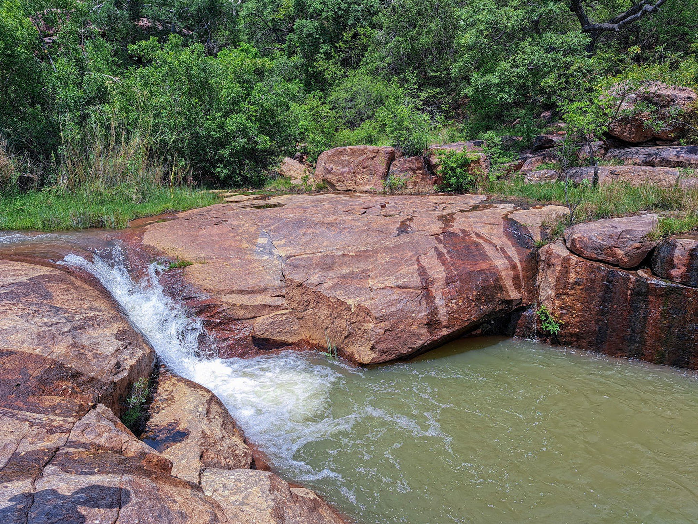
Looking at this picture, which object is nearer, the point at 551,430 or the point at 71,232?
the point at 551,430

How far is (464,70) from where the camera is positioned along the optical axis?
43.1 feet

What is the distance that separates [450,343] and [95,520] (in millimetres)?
4033

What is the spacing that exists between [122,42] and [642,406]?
2554 centimetres

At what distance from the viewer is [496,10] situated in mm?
11961

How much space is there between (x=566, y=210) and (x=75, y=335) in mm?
6249

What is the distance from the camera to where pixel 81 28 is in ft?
37.2

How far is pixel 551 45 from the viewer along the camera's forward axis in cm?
1120

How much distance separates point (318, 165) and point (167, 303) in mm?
6933

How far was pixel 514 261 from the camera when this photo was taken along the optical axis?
16.8 ft

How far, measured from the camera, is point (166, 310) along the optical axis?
4.62 meters

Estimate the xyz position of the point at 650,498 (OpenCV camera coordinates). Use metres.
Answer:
(2.06, 1.61, 2.69)

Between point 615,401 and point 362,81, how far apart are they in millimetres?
13998

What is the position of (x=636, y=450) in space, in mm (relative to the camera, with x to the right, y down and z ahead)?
(2254, 1479, 3088)

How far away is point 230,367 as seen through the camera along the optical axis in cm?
438

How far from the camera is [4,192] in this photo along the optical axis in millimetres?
7512

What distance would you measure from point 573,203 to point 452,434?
177 inches

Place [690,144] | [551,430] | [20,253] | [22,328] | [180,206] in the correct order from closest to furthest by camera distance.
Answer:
1. [22,328]
2. [551,430]
3. [20,253]
4. [180,206]
5. [690,144]

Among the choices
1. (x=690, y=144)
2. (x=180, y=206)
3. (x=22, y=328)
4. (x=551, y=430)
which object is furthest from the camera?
(x=690, y=144)

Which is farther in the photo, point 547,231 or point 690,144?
point 690,144

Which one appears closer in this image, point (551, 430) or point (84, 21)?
point (551, 430)

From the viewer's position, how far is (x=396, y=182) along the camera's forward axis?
957 centimetres

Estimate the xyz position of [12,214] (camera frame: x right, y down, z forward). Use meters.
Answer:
(-5.42, -0.76, 6.35)
